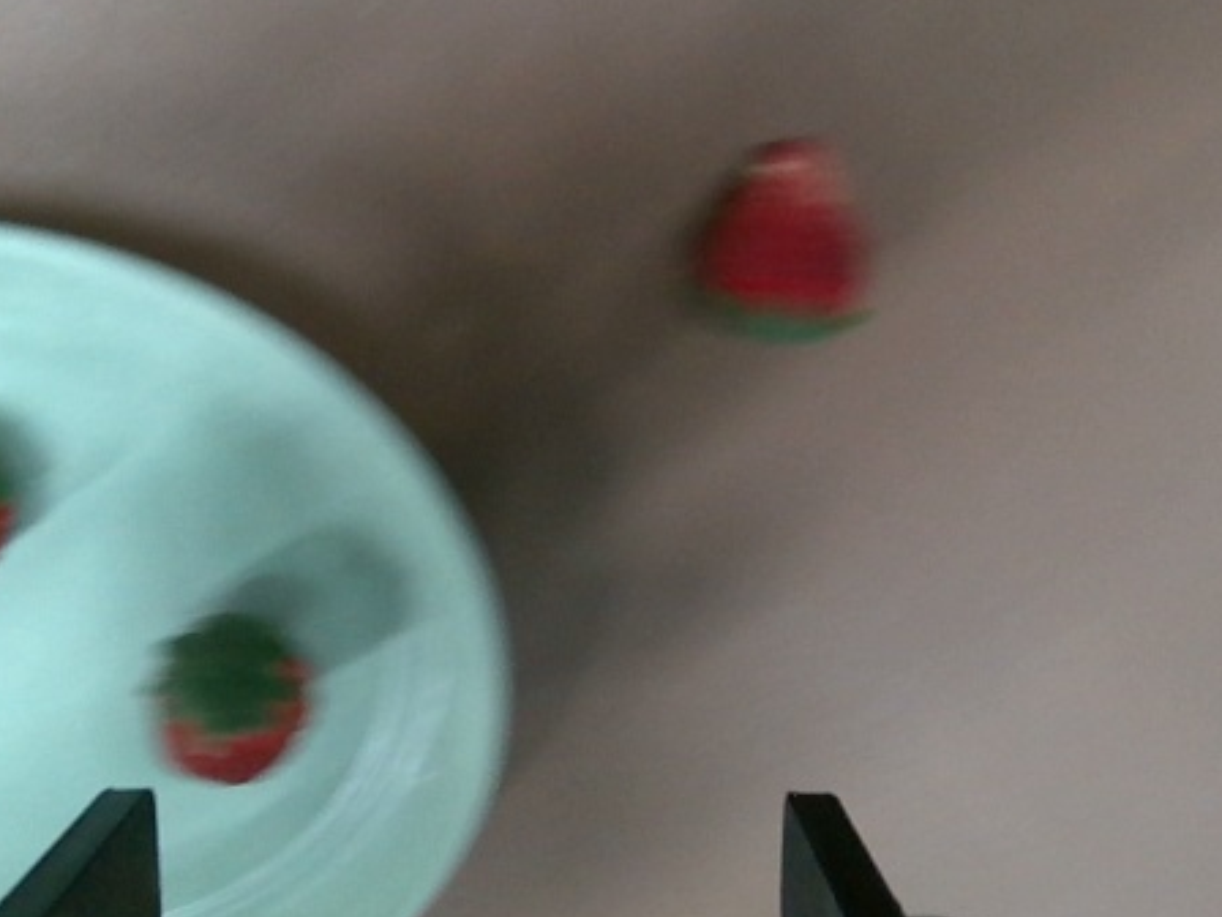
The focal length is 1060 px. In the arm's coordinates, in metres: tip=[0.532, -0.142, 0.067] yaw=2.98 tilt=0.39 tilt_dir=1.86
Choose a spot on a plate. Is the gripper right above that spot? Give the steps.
Plate: at (375, 571)
Spot straight below the gripper: (443, 632)
Offset right in the picture ~ -0.012 m
Offset up in the picture ~ 0.007 m
Picture right, in the arm's axes = (cos(yaw), sin(yaw)) = (cos(2.98), sin(2.98)) = (-0.987, 0.161)
Picture up, in the arm's axes = (-sin(yaw), cos(yaw)) = (-0.161, -0.987)
Move = offset right * picture right + offset up * picture up = -0.012 * (-0.987, 0.161) + 0.007 * (-0.161, -0.987) = (0.011, -0.009) m
Target = tip + move = (0.532, -0.142) + (0.011, -0.009) = (0.543, -0.151) m
Distance to move = sqrt(0.011**2 + (-0.009)**2) = 0.014 m
Lined up (within 0.02 m)? 0.014 < 0.02, so yes
